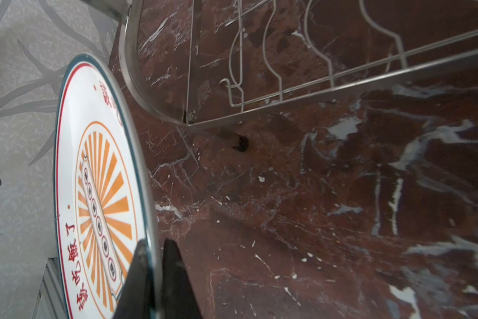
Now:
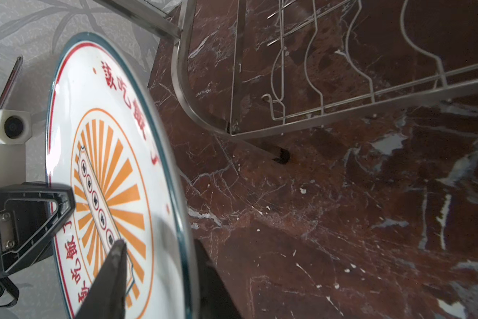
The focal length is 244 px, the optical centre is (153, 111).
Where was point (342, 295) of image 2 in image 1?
[299, 285]
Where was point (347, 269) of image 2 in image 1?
[304, 258]
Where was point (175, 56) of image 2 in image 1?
[123, 35]
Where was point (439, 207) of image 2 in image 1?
[391, 192]
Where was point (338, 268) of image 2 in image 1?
[295, 258]
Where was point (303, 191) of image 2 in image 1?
[262, 179]
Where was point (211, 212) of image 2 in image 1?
[171, 205]
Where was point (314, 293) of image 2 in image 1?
[272, 285]
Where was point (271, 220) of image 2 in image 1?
[231, 210]
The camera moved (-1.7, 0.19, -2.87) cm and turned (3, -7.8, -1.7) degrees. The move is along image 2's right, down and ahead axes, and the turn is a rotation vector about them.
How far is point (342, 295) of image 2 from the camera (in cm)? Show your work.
Match in image 1: (299, 285)
Lens distortion: small, but non-square pixels can throw off triangulation
Estimated depth ≈ 19.1 cm
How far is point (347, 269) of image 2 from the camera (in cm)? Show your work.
Match in image 1: (304, 258)
Lens distortion: small, but non-square pixels can throw off triangulation
Estimated depth ≈ 19.3 cm
